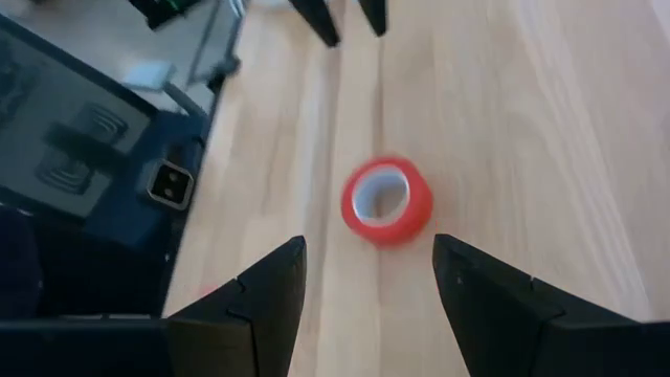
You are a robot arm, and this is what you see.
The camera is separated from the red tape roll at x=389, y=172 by 24.2 cm.
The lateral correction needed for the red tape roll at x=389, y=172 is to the right.
